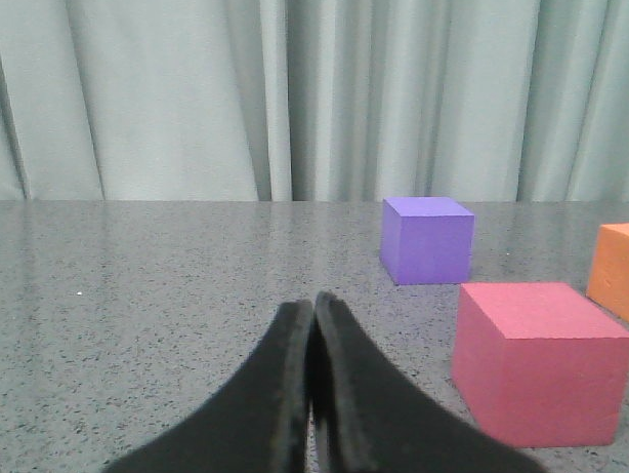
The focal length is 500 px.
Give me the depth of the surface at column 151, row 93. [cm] Approximately 61.5 centimetres
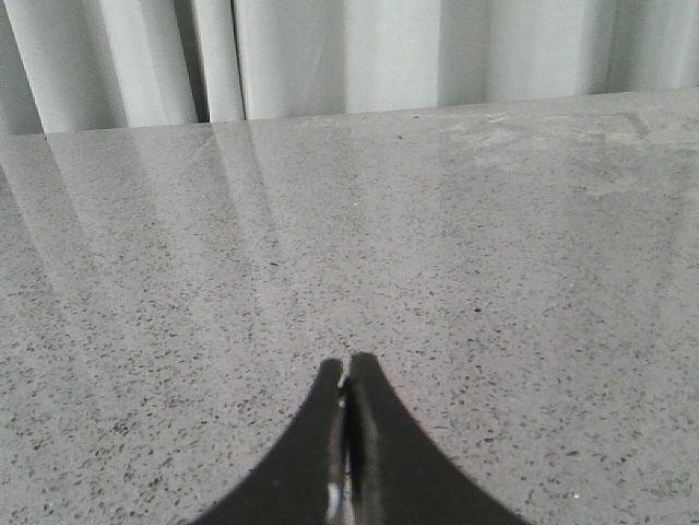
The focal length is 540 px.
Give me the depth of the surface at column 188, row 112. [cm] Approximately 65.8 centimetres
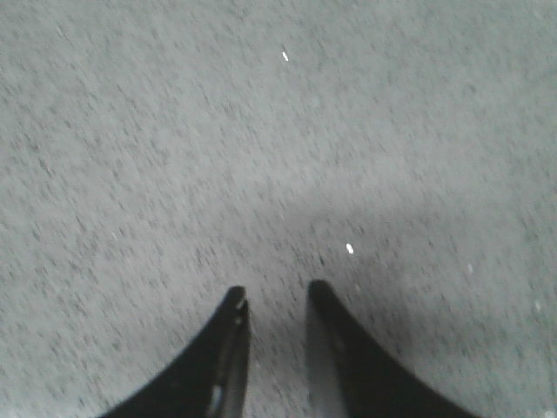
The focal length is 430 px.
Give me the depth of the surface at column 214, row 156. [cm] Approximately 27.2 centimetres
